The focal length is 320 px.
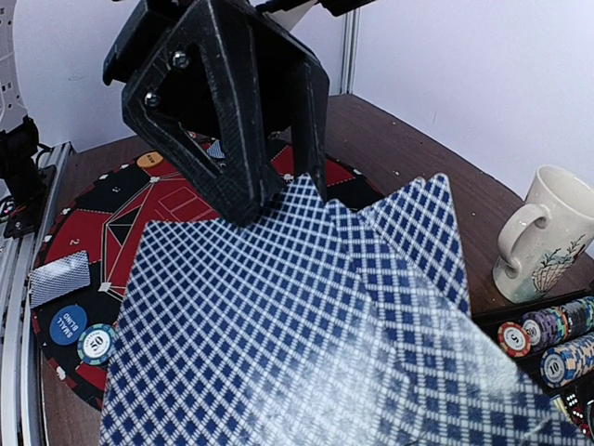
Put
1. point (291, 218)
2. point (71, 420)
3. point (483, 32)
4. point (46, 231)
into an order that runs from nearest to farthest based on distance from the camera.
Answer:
point (291, 218) → point (71, 420) → point (46, 231) → point (483, 32)

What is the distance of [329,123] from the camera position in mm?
620

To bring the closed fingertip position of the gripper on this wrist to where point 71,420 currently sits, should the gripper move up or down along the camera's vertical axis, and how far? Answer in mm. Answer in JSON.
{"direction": "down", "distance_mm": 117}

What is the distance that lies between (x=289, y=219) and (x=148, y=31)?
104mm

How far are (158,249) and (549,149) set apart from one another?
1.802 ft

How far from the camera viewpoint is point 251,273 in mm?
76

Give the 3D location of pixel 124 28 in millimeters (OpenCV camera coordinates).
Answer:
(-81, -88, 111)

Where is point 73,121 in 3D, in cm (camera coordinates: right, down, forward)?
(-50.5, -22.0, 55.1)

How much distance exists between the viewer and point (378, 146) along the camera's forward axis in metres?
0.553

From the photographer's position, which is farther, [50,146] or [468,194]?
[50,146]

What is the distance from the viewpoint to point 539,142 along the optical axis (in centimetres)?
40.2

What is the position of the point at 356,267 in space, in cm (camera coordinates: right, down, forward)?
(1.2, 1.0, 6.8)

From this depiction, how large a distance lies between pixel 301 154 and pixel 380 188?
0.350 metres

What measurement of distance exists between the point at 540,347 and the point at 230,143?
313 millimetres

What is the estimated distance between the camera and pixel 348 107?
0.700 metres

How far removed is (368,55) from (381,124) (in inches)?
8.91

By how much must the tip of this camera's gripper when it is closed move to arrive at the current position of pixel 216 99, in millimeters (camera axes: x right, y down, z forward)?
(-29, -94, 3)

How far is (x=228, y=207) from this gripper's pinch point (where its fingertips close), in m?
0.064

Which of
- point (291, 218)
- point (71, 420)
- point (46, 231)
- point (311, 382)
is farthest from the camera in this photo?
point (46, 231)

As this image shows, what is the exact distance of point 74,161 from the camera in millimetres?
505

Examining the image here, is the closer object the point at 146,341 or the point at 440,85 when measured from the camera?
the point at 146,341

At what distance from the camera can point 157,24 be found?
107mm

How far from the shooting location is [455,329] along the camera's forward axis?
0.047 metres

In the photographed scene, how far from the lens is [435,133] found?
1.975 ft

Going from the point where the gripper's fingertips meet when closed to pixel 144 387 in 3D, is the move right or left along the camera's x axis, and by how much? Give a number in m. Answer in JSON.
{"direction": "left", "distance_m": 0.033}

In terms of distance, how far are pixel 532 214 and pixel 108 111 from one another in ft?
2.489

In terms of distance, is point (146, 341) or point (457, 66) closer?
point (146, 341)
